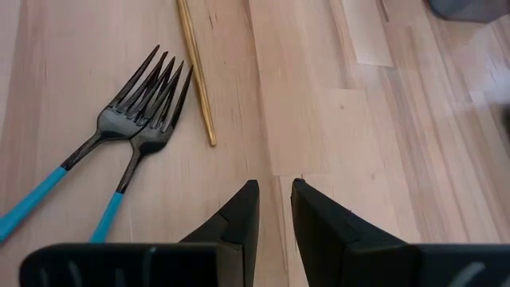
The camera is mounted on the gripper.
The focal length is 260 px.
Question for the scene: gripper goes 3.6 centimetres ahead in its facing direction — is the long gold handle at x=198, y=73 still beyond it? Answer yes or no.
Yes
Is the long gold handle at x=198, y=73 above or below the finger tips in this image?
Above
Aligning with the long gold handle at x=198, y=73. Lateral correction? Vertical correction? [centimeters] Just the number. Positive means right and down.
[-4.6, -4.0]
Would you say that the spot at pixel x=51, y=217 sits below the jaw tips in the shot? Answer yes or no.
Yes
